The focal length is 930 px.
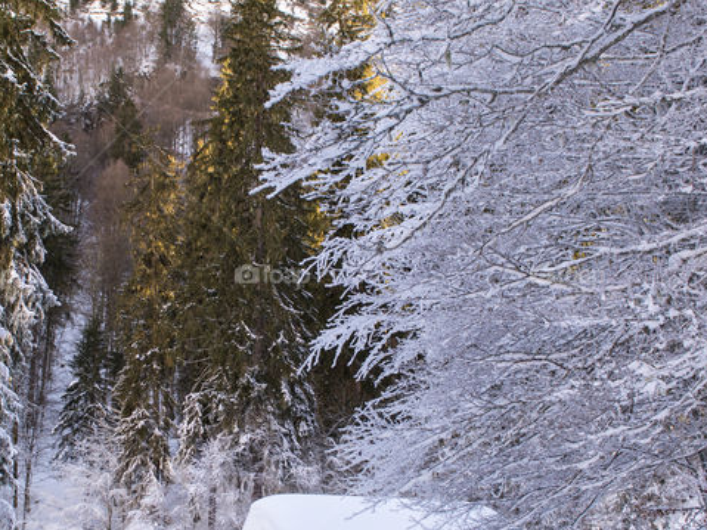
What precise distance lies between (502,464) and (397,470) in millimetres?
1369

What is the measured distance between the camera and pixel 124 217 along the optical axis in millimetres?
37462

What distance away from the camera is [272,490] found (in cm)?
2990

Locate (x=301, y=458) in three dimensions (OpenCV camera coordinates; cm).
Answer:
(-175, 648, 3084)

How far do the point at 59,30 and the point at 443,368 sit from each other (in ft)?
45.9

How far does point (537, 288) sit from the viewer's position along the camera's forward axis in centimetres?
675

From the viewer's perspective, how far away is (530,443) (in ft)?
22.1

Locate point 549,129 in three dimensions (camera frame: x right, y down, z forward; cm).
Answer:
(132, -92, 660)

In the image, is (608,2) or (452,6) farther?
(452,6)

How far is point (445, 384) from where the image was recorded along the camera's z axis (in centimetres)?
831

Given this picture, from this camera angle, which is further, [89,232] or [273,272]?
[89,232]

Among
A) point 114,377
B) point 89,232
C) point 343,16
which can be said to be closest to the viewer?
point 343,16

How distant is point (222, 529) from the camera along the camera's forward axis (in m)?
35.2

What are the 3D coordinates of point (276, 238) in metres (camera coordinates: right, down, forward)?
(-2.55, -0.86, 30.42)

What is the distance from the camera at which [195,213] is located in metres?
33.5

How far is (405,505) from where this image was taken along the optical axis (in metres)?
8.27

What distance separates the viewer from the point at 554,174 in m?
6.77

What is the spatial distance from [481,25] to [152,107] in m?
74.2

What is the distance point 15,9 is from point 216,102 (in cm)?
1414

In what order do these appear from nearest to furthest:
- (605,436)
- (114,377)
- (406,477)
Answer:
(605,436) < (406,477) < (114,377)

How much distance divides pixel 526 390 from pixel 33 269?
47.1 ft

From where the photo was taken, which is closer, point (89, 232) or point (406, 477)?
point (406, 477)

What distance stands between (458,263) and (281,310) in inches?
922
